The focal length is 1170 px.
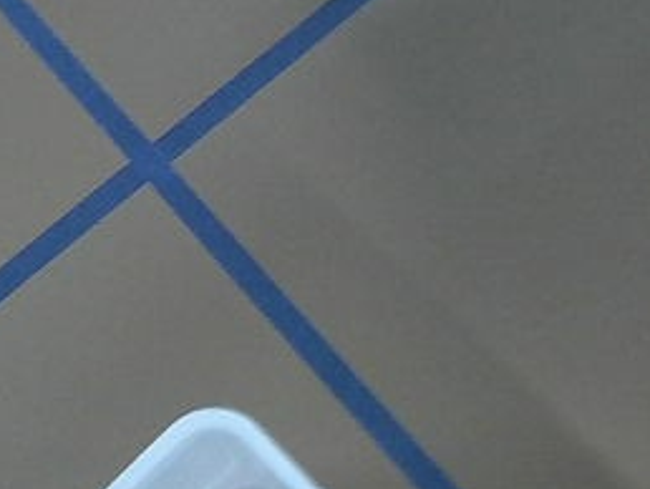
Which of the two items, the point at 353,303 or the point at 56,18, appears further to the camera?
the point at 56,18

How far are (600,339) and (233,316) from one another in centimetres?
11.8

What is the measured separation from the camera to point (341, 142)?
406 millimetres

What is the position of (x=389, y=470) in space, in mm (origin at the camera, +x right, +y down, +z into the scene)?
(20, 71, 377)

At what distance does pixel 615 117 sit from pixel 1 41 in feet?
0.72

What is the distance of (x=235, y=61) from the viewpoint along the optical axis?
41.4 cm

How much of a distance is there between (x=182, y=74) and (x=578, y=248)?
14.7cm

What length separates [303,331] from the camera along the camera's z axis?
0.39 meters

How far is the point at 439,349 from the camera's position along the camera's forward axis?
38.7 centimetres

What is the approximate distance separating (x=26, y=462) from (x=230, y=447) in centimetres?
10.2

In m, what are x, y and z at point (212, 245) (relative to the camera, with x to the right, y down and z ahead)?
(-0.038, 0.000, 0.398)

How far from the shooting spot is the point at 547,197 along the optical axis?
0.40m

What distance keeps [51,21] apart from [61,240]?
8.4cm

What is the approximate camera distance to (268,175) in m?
0.40

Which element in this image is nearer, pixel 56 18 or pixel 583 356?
pixel 583 356

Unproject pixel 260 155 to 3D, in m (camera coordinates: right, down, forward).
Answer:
(-0.022, -0.031, 0.405)

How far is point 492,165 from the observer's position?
0.40 metres

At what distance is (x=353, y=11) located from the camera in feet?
1.37

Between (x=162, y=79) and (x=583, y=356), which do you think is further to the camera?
(x=162, y=79)

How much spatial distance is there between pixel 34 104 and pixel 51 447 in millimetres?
122

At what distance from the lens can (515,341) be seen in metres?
0.39
